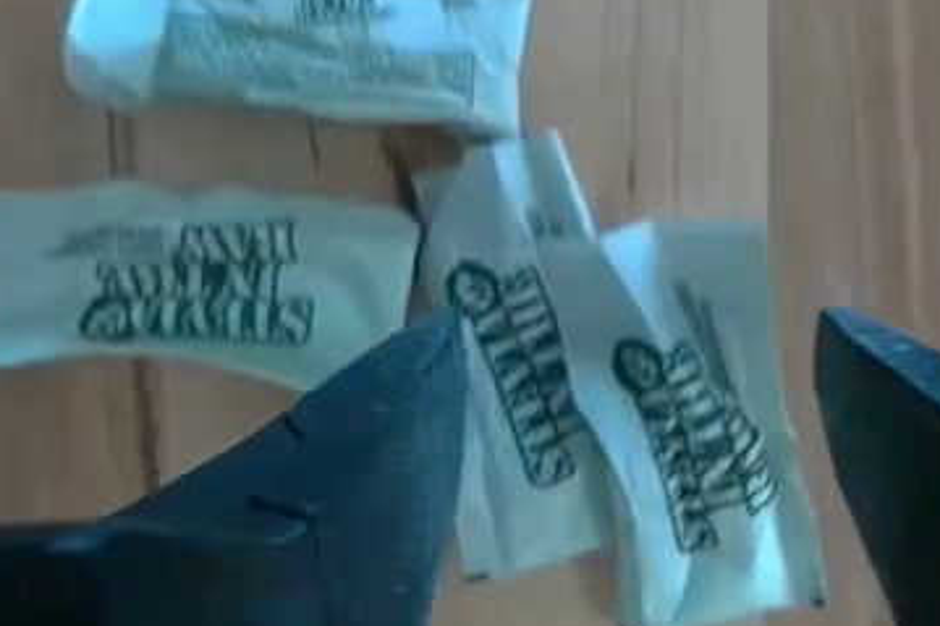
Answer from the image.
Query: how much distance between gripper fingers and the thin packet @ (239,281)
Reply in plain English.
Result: approx 5.9 cm
